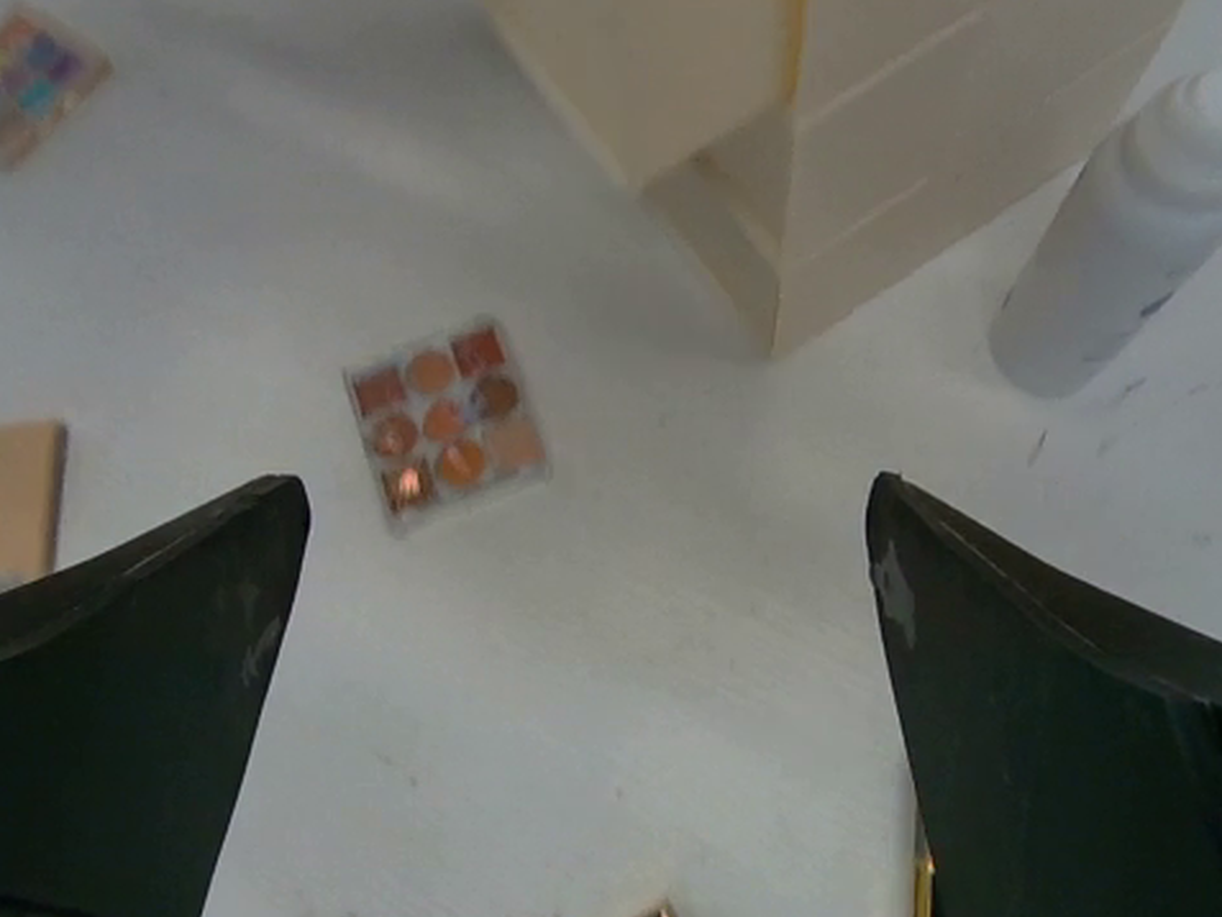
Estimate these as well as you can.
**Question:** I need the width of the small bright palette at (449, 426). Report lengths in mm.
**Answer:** 67 millimetres.

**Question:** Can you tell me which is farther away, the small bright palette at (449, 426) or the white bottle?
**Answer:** The small bright palette.

